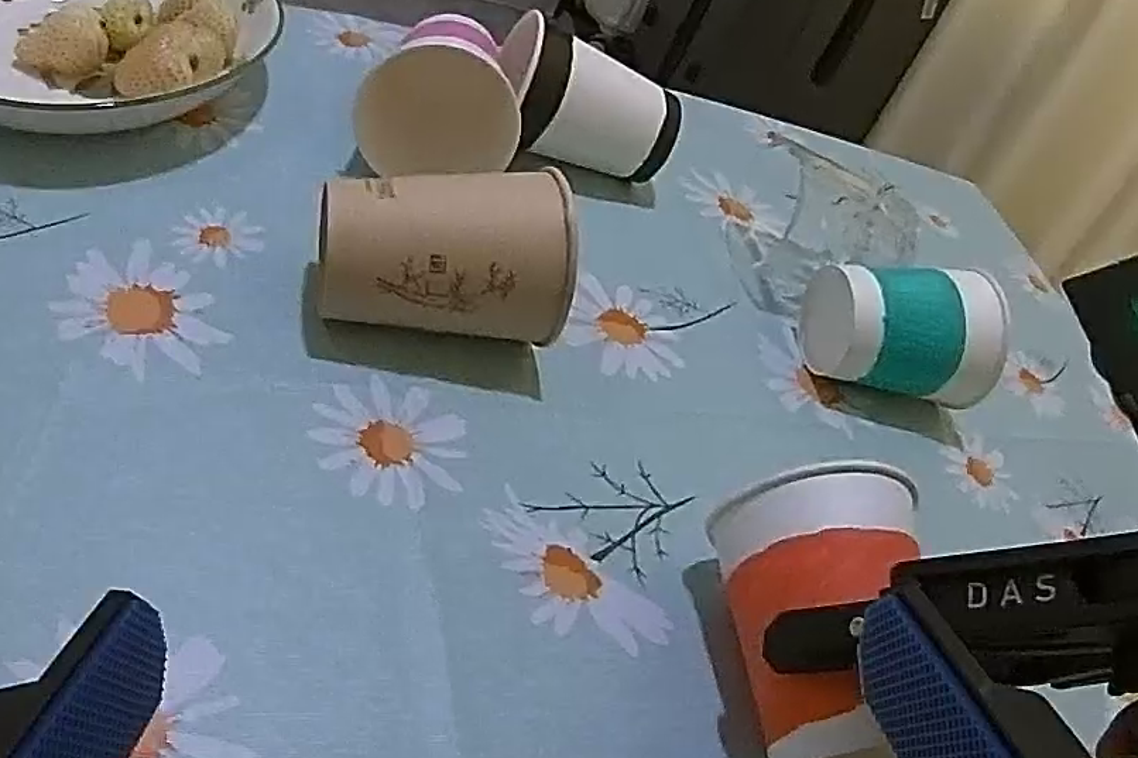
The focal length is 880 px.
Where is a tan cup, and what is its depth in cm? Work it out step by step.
Location: (470, 257)
Endpoints: (319, 256), (576, 256)
Size in the image = 576 - 319 = 257 px
True size: about 9.0 cm
Distance from the camera = focal length * true size / size in the image = 880 * 9.0 / 257 = 30.8 cm
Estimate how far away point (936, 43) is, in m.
1.25
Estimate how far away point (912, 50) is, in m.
1.27
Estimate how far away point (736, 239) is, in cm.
46.9
